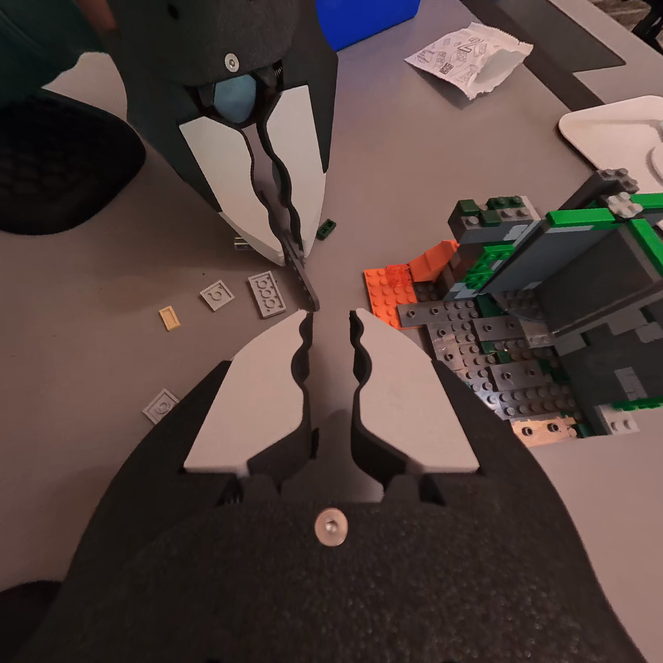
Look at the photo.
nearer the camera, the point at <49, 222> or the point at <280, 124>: The point at <280, 124>
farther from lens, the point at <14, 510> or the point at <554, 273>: The point at <554, 273>
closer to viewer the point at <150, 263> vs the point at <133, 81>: The point at <133, 81>
